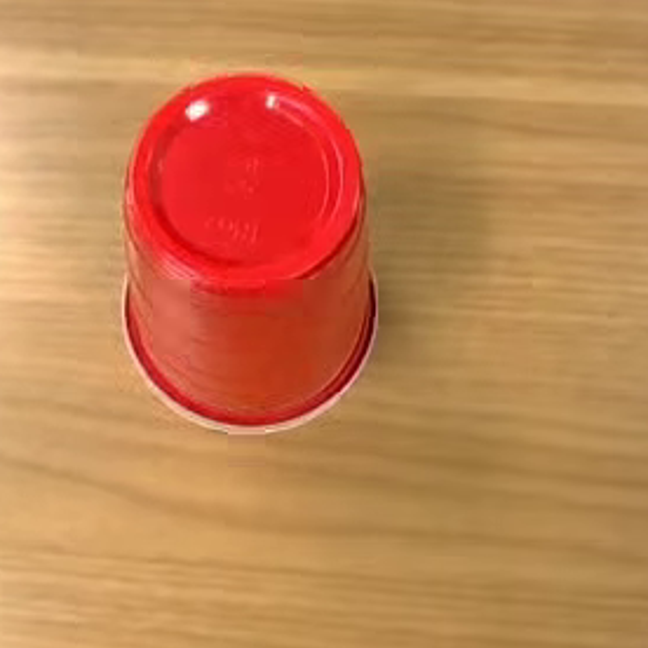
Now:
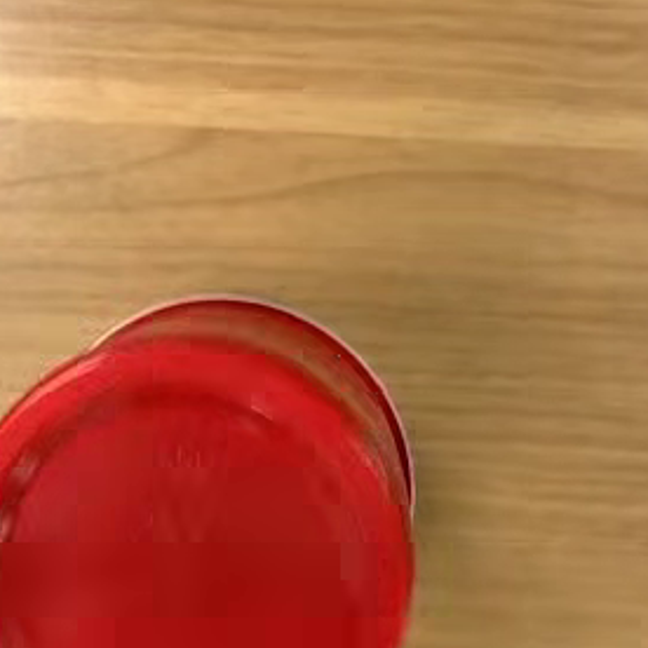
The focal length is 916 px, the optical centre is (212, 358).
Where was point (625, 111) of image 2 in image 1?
[504, 75]
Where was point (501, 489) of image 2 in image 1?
[437, 303]
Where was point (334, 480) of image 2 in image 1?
[326, 125]
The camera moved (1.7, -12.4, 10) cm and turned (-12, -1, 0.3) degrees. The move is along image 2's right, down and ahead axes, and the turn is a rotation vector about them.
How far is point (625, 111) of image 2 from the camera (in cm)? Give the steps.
Same point in image 1: (504, 75)
Lens distortion: small
Without the rotation = (504, 75) rotated by (12, 1, -0.3) degrees = (548, -158)
Disparity in y = -158 - 111 = -269 px
Pixels from centre = -158 - 358 = -516 px
Depth = (focal length × move down - pixels from centre × move ahead) / disparity = (916 × (-12.4) - (-516) × 10) / (-269) = (-11358.4 - (-5160)) / (-269) = -6198.4 / (-269) = 23.0 cm
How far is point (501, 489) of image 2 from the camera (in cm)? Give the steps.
Same point in image 1: (437, 303)
Lens distortion: small
Without the rotation = (437, 303) rotated by (12, 1, -0.3) degrees = (462, 103)
Disparity in y = 103 - 489 = -386 px
Pixels from centre = 103 - 358 = -255 px
Depth = (focal length × move down - pixels from centre × move ahead) / disparity = (916 × (-12.4) - (-255) × 10) / (-386) = (-11358.4 - (-2550)) / (-386) = -8808.4 / (-386) = 22.8 cm
